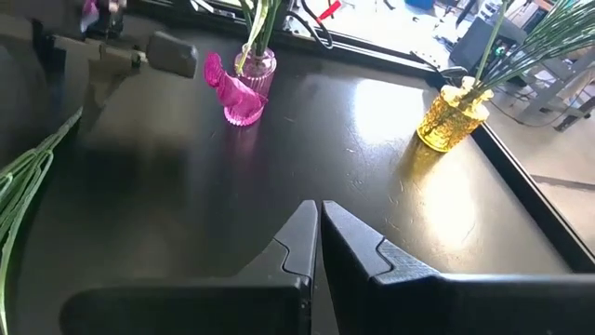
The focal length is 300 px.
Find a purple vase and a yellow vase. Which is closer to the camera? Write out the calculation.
Purple vase: at (258, 68), depth ≈ 33.2 cm
Yellow vase: at (453, 117), depth ≈ 42.1 cm
Comparison: 33.2 < 42.1
Answer: purple vase
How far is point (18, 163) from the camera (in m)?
0.239
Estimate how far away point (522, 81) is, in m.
3.168
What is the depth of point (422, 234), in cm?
33.2
